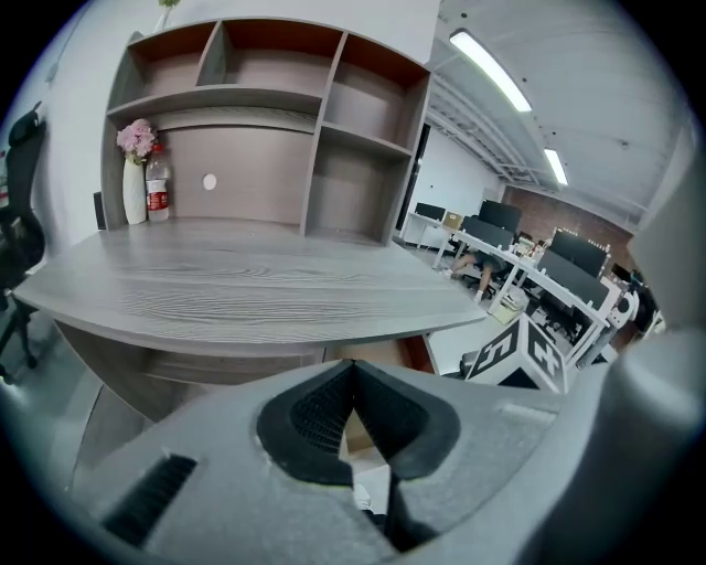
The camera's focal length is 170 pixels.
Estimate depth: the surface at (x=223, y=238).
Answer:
0.3 m
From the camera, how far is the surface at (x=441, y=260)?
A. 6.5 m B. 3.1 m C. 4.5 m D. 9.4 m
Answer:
B.
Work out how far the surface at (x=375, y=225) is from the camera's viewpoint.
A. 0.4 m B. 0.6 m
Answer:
B.
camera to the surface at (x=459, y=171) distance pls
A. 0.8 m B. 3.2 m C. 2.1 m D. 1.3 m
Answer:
B.
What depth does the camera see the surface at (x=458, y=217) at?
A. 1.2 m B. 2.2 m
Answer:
B.
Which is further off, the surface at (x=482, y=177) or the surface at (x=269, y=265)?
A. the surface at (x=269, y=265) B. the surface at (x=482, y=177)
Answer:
B.
